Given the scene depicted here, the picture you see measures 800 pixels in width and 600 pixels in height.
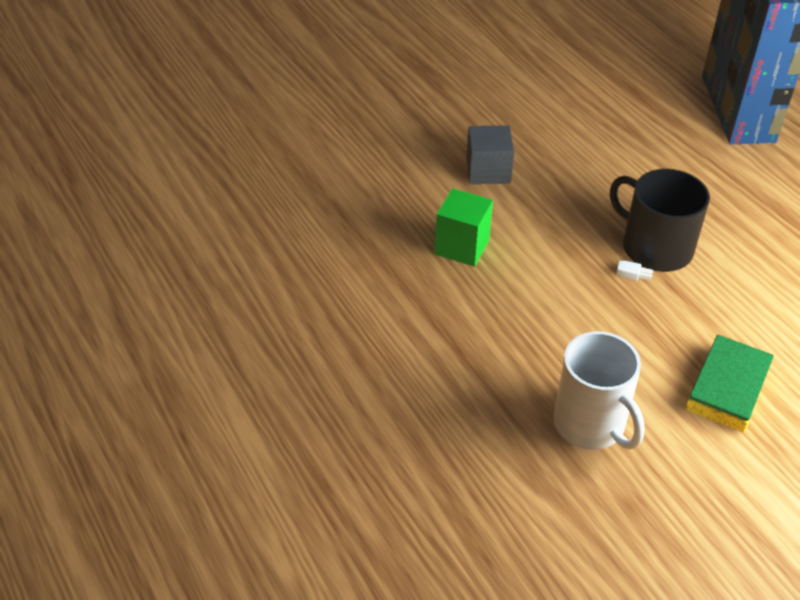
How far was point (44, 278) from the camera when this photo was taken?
1.319 meters

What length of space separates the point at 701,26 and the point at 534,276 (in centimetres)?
61.7

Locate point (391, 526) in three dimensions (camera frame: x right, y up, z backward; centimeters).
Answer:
(-0.8, -22.4, -109.2)

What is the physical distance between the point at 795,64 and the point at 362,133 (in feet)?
1.872

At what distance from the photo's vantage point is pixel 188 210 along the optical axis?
1.402 meters

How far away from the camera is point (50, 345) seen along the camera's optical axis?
4.092ft

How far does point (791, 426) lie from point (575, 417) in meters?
0.245

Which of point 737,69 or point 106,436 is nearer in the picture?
point 106,436

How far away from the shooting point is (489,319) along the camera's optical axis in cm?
128.0

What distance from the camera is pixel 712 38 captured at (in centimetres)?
155.5

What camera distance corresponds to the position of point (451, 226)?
4.286ft

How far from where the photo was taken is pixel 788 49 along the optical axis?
139.1 cm

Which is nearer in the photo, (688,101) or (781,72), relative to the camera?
(781,72)

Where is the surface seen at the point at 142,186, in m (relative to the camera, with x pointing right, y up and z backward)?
(-0.335, 0.147, -1.433)

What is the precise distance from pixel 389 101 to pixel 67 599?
825 millimetres

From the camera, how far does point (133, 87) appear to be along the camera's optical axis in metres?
1.577

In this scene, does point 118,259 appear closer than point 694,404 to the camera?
No
